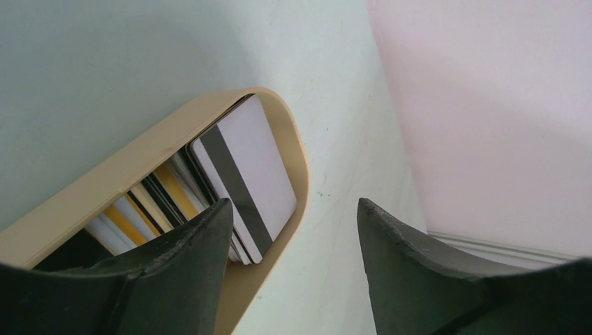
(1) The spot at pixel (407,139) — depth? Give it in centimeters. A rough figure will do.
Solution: 60 centimeters.
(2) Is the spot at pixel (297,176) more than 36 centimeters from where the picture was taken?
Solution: No.
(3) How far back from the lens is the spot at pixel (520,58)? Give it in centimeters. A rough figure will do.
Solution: 38 centimeters.
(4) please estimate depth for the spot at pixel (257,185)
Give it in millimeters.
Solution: 172 millimeters.
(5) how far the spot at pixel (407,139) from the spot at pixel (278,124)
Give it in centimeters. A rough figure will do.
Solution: 47 centimeters.
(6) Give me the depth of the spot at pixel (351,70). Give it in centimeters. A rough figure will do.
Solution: 36 centimeters.
